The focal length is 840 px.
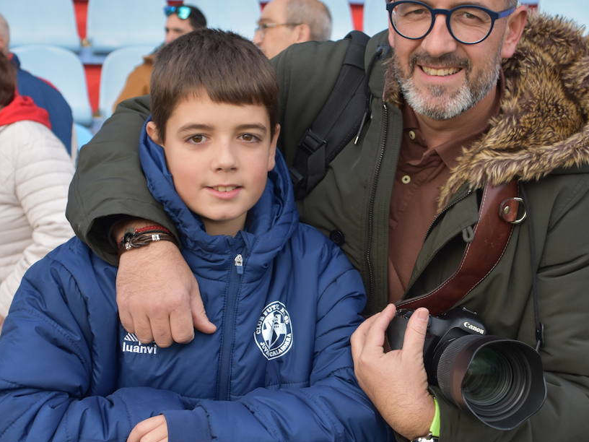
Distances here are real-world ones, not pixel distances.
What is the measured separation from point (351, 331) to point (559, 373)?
361 mm

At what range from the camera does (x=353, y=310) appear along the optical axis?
144 centimetres

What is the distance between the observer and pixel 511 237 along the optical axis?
4.72 ft

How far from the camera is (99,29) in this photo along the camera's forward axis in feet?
17.8

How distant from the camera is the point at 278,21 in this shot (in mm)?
3812

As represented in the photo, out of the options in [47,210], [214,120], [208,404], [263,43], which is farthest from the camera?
[263,43]

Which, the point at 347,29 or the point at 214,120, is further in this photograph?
the point at 347,29

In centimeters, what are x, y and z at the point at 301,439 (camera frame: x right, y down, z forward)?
(1, 30, 118)

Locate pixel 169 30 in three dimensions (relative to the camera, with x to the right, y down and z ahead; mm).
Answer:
(-621, -946, 4177)

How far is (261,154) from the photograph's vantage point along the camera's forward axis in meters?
1.46

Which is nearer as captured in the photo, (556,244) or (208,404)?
(208,404)

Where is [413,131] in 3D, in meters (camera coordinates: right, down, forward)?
(0.24, -0.18, 1.69)

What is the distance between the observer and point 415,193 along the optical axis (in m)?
1.67

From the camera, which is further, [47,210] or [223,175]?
[47,210]

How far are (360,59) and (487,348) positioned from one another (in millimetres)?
771

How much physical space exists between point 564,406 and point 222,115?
729 mm

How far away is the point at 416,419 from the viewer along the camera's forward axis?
1227mm

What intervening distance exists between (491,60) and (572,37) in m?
0.18

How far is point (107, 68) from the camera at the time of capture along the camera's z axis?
4.93 metres

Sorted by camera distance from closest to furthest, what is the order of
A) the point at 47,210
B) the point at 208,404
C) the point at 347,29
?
the point at 208,404 < the point at 47,210 < the point at 347,29

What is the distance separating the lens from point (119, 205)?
1.38 meters

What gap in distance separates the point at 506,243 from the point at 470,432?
14.4 inches

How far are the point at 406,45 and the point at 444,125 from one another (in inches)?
7.7
